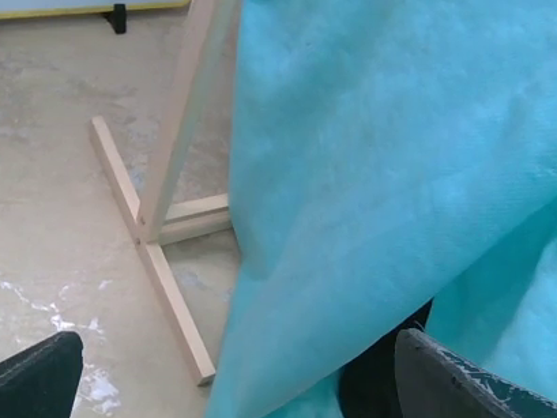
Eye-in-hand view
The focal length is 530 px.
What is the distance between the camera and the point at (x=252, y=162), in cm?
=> 41.2 cm
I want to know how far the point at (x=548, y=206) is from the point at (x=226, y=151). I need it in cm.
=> 42.5 cm
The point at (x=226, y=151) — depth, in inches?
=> 22.6 in
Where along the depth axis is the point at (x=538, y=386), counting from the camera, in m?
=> 0.162 m
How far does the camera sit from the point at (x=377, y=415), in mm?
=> 415 mm
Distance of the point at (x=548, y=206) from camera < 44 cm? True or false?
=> true
